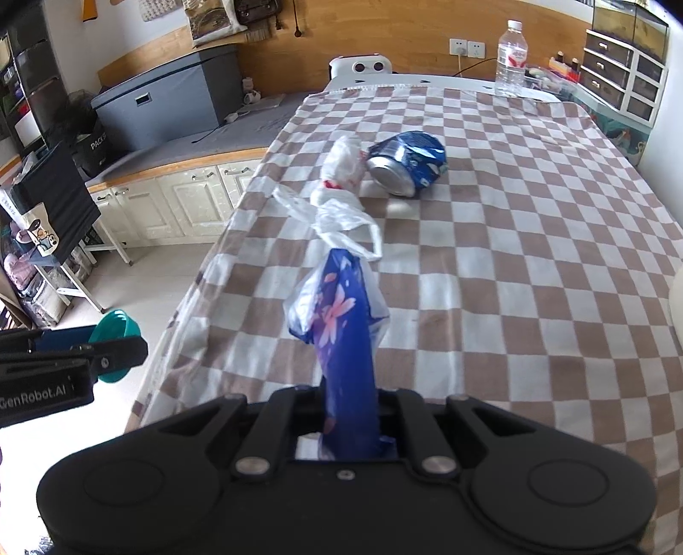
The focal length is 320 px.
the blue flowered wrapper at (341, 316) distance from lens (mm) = 104
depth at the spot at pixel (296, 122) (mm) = 524
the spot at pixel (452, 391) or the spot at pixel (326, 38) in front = spot at pixel (452, 391)
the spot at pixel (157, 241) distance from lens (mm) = 1471
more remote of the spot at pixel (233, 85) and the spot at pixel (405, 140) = spot at pixel (233, 85)
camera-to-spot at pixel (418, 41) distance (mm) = 1039
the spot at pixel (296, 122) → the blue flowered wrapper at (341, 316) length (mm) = 542
